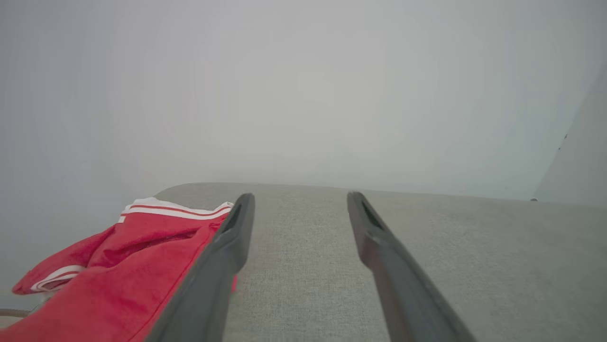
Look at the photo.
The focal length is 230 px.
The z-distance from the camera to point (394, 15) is 48.7 centimetres.
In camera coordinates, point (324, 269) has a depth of 28.3 centimetres.
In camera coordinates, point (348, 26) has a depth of 49.1 centimetres.
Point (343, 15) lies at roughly 48.2 centimetres from the camera.
